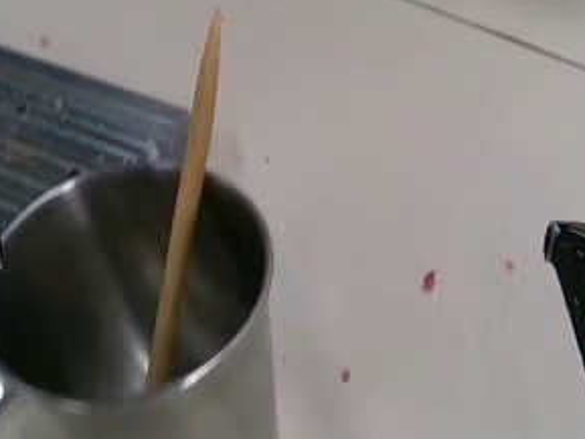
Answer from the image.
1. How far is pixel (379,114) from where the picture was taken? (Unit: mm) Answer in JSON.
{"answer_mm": 307}
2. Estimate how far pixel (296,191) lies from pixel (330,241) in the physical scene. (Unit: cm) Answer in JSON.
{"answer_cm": 2.7}
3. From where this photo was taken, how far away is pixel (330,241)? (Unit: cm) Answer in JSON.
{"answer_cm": 26.8}
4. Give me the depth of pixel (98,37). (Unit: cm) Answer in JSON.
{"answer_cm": 36.0}
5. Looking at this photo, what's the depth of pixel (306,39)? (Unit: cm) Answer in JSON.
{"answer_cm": 34.1}
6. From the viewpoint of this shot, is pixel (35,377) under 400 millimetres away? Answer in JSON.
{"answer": true}
